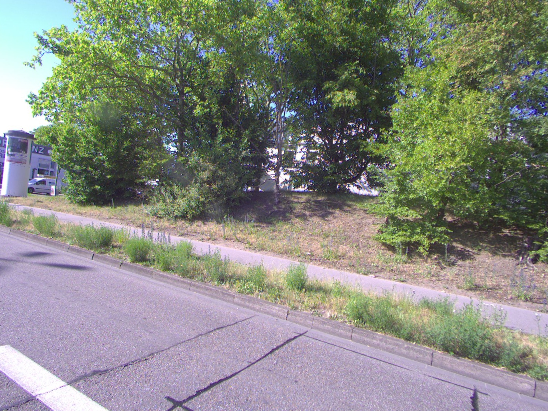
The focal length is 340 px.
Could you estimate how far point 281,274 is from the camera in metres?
7.18

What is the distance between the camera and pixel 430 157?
9.27 meters

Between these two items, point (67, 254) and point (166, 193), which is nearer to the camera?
point (67, 254)

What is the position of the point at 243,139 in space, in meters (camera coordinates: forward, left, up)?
(18.17, 1.69, 3.38)

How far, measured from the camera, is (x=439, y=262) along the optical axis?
9543 mm

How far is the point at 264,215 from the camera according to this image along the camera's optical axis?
1353 centimetres

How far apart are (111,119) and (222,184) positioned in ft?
21.8

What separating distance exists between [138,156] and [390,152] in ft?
41.2

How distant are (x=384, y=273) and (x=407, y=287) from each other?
0.96 meters

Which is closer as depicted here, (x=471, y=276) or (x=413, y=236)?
(x=471, y=276)

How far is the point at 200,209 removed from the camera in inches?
539

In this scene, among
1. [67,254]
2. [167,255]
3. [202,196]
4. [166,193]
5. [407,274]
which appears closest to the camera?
[167,255]

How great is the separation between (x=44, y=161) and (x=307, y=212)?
177 feet

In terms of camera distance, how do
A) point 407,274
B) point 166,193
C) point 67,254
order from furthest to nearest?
1. point 166,193
2. point 407,274
3. point 67,254

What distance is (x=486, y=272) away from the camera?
890cm

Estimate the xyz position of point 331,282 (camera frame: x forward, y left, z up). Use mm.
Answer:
(6642, -1110, -1443)

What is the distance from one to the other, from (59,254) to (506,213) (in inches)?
436

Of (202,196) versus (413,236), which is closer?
(413,236)

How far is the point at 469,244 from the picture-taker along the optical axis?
10212mm

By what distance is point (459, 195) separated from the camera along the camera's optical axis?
9370mm

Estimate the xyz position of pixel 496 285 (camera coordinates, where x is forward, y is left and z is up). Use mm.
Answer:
(8260, -5246, -1831)

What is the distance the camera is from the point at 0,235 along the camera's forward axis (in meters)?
9.19

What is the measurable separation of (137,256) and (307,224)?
6440 mm
